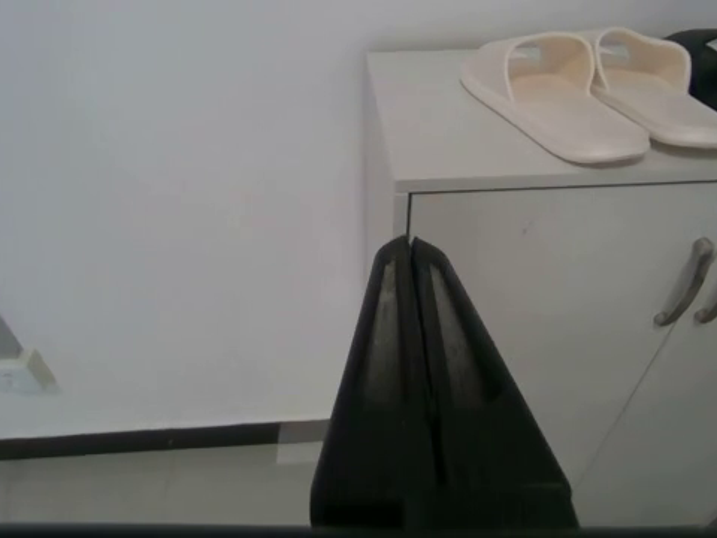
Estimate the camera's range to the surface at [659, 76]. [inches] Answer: 14.5
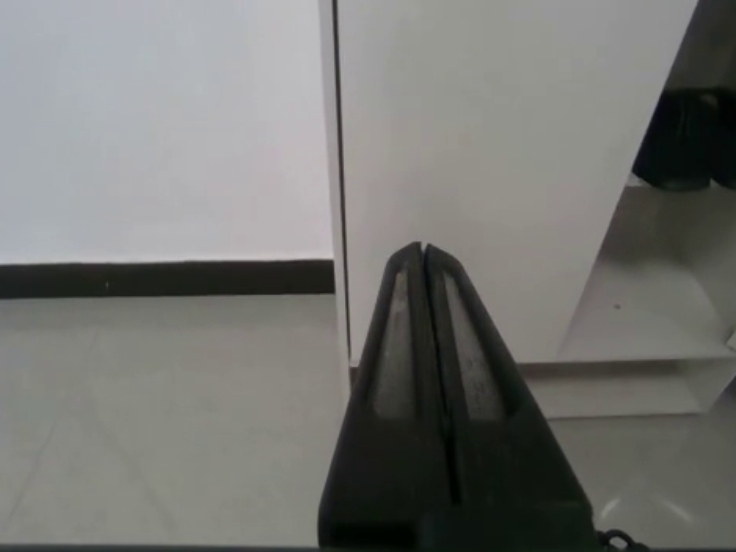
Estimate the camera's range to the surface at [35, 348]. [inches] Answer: 27.9
